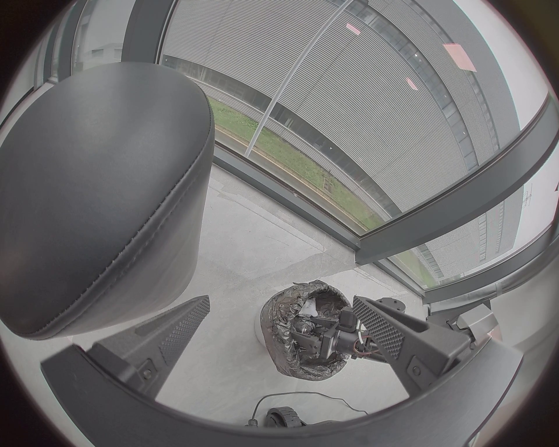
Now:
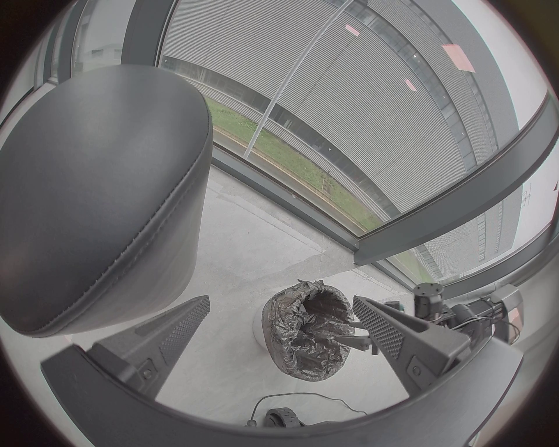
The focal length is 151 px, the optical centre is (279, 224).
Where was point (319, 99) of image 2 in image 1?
[320, 97]
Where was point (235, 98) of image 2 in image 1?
[236, 96]
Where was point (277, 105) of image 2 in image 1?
[278, 103]
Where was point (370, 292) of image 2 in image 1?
[371, 291]
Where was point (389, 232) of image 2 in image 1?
[390, 231]
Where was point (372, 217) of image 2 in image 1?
[373, 216]
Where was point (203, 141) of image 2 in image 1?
[205, 137]
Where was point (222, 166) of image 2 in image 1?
[223, 165]
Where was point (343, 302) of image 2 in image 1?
[343, 302]
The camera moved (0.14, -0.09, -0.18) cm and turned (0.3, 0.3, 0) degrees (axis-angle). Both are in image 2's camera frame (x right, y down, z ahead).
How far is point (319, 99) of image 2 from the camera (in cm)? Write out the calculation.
Same point in image 1: (320, 97)
Lens distortion: too large to triangulate
Depth by eye ~ 40.4 cm
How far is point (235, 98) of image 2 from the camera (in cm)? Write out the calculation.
Same point in image 1: (236, 96)
Lens distortion: too large to triangulate
Depth by eye ~ 44.1 cm
